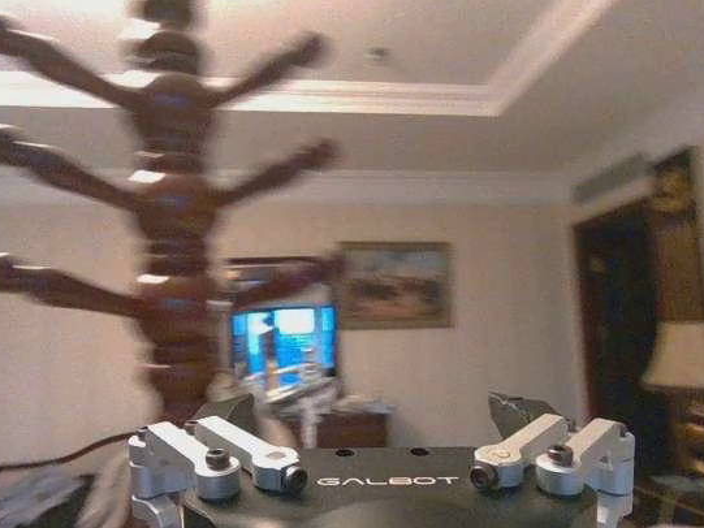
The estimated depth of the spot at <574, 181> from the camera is 152.3 in.
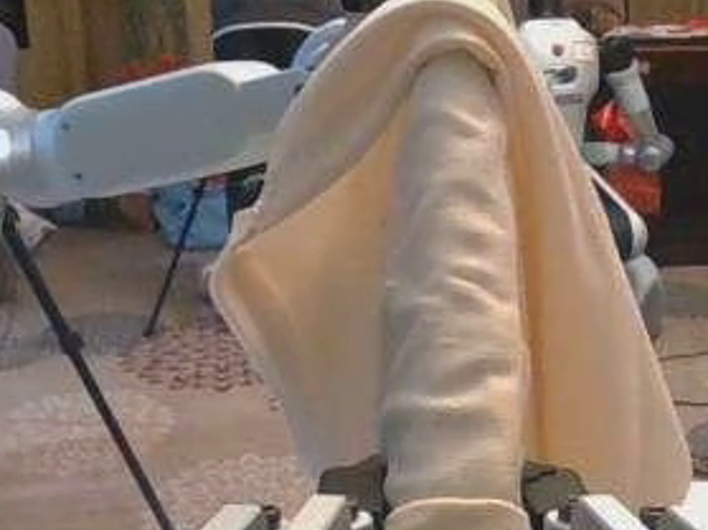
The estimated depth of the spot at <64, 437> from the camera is 94.1 in.
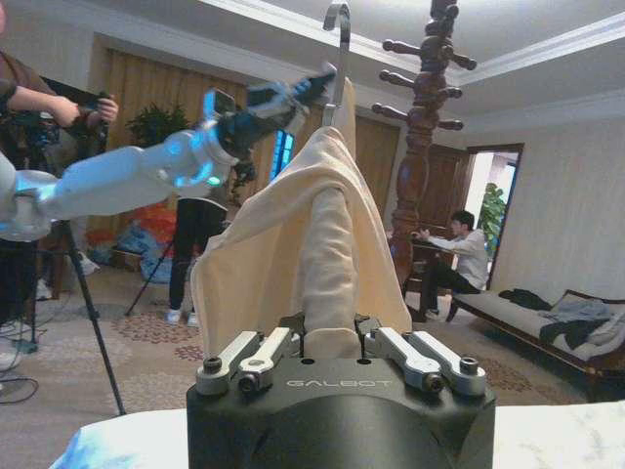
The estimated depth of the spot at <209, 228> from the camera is 110.9 in.
